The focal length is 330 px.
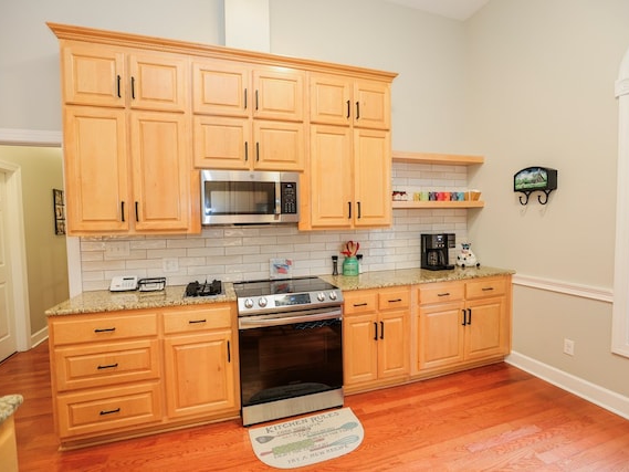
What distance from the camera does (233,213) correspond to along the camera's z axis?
8.08 feet

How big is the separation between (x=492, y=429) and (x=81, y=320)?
9.09 ft

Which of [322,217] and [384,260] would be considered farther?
[384,260]

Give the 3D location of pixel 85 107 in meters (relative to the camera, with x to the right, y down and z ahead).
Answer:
(-1.51, -0.85, 2.23)

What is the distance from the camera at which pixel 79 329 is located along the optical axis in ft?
6.81

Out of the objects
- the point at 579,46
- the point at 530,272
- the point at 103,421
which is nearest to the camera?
the point at 103,421

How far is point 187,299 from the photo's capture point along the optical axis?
2.25 m

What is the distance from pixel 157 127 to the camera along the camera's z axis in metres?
2.35

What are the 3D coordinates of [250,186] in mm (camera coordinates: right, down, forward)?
(-477, -372, 2495)

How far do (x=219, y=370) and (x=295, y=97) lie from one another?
2098 mm

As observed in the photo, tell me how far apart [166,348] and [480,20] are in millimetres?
4208

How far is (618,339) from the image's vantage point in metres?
2.34

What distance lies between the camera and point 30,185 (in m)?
3.95

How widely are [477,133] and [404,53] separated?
44.6 inches

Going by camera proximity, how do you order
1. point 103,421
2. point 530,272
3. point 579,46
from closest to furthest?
point 103,421 < point 579,46 < point 530,272

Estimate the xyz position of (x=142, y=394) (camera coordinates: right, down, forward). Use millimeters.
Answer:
(-1126, 1033, 2202)

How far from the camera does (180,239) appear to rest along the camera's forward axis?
277cm

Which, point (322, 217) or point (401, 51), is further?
point (401, 51)

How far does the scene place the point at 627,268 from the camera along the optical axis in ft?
7.51

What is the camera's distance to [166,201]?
2.39m

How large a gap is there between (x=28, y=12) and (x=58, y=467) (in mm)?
3091

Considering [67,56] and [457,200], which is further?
[457,200]

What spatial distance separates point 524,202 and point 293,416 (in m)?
2.71
